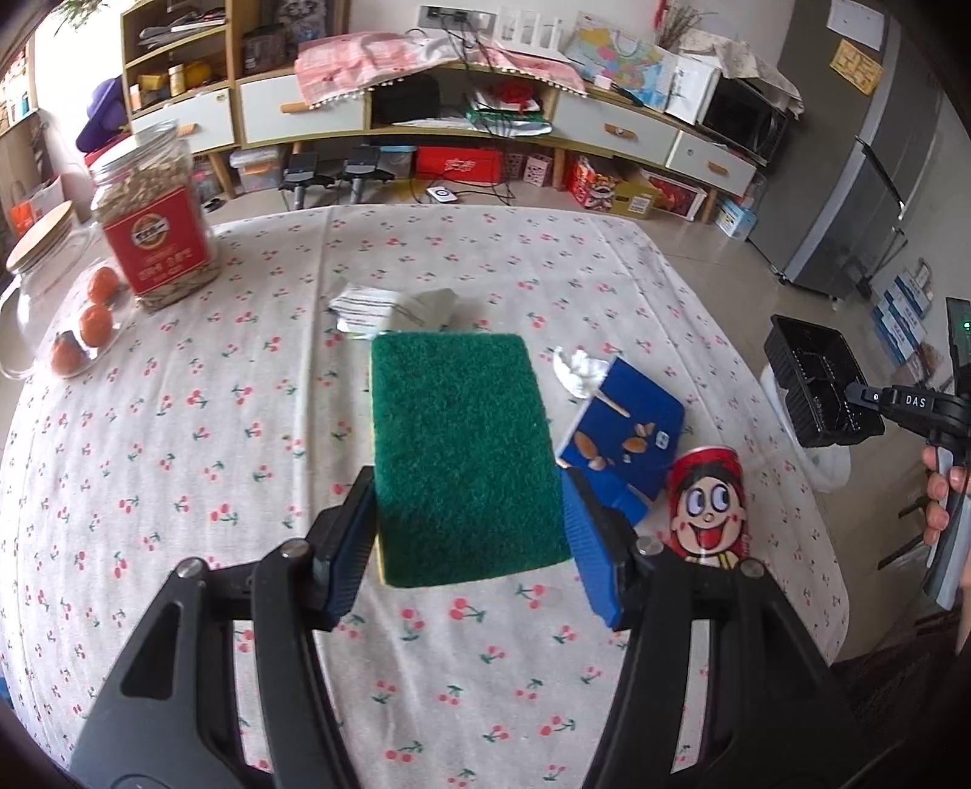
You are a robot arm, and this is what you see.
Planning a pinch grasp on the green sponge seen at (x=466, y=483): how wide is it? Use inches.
2.1in
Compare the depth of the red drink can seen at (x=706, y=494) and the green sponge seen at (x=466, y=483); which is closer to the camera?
The green sponge
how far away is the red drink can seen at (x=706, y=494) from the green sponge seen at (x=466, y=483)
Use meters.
0.155m
